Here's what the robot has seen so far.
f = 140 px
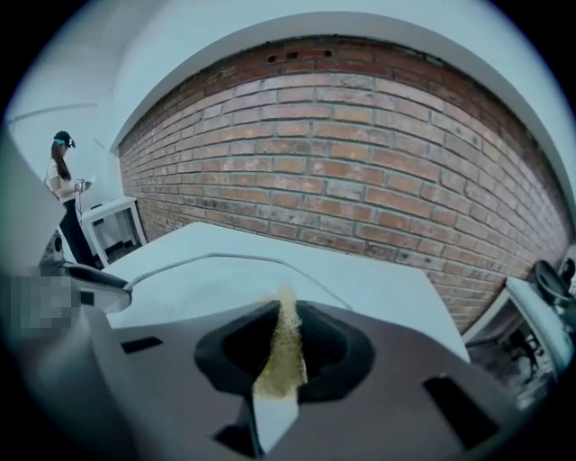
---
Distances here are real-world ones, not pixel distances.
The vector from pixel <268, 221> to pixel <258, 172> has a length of 7.2 inches.
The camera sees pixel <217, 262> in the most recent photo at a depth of 11.4 inches.
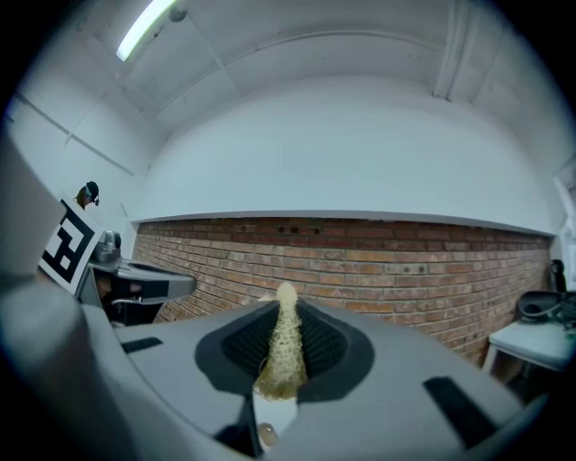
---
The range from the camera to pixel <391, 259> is 21.5 inches.
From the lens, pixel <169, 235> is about 40.2 inches away.
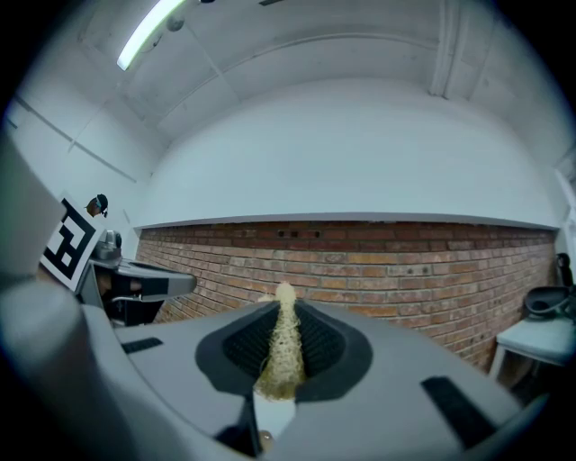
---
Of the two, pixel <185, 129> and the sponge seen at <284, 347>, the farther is pixel <185, 129>.
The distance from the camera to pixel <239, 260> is 29.8 inches.
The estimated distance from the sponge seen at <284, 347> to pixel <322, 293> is 21.9 inches.
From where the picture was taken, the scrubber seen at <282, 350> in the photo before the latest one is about 3.2 inches away.
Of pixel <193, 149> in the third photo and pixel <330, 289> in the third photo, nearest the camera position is pixel <330, 289> in the third photo.
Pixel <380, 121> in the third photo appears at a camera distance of 23.9 inches.
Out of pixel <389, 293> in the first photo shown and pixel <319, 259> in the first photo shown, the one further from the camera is pixel <319, 259> in the first photo shown.
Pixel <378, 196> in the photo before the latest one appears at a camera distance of 19.9 inches.
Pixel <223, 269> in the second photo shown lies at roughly 30.1 inches from the camera.
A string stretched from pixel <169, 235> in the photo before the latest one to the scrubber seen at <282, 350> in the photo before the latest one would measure 57.2 inches.
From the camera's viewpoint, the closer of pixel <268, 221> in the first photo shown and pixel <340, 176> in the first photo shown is pixel <340, 176> in the first photo shown.
